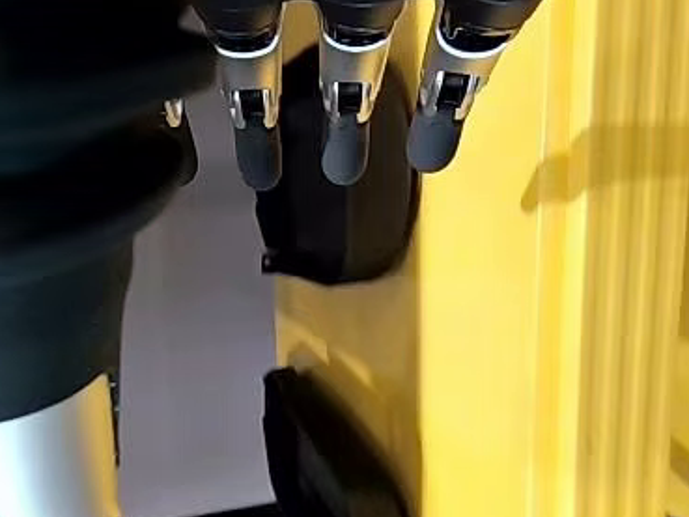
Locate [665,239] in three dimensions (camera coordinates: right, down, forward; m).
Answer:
(0.104, -0.006, 0.198)

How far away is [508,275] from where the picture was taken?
0.232m

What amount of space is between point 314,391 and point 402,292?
0.716 ft

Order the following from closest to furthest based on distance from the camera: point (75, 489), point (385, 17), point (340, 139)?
point (75, 489) → point (385, 17) → point (340, 139)

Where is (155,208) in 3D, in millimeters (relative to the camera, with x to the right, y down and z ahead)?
(-20, -5, 62)

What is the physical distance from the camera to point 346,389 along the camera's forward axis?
1.448 ft

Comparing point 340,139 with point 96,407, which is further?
point 340,139

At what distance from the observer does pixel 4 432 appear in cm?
6.1

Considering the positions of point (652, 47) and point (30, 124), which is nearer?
point (30, 124)

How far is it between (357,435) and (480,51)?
1.094ft

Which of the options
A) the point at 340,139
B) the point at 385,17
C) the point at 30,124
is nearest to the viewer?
the point at 30,124

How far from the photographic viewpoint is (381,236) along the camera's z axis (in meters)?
0.316

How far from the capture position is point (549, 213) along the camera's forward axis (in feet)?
0.676

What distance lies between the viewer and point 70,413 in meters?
0.064

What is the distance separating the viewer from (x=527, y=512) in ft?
0.734

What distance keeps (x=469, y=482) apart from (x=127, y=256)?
0.799 feet

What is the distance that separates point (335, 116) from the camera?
0.166 m

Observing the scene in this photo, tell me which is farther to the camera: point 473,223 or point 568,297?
point 473,223

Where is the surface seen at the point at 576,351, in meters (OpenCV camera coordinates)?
(0.076, 0.031, 0.198)

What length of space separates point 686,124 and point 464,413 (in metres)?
0.148

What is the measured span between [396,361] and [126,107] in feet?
1.008

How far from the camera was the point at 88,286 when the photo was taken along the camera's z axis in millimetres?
59

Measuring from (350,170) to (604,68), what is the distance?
84 millimetres
